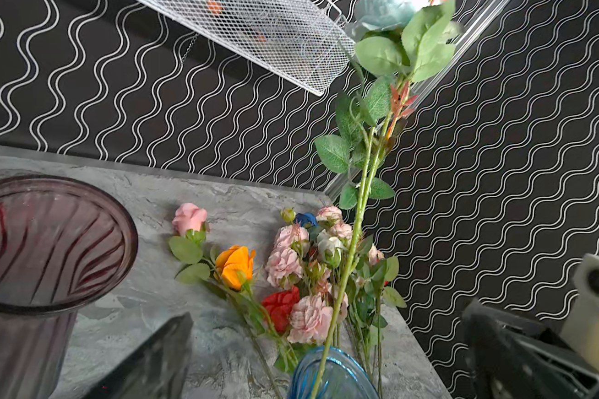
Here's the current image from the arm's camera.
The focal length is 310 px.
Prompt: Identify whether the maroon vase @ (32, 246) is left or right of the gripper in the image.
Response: left

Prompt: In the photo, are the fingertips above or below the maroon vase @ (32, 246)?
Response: below

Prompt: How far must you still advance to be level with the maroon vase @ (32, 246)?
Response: about 10.1 cm

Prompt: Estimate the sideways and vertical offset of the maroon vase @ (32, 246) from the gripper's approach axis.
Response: left: 20.8 cm, down: 6.0 cm

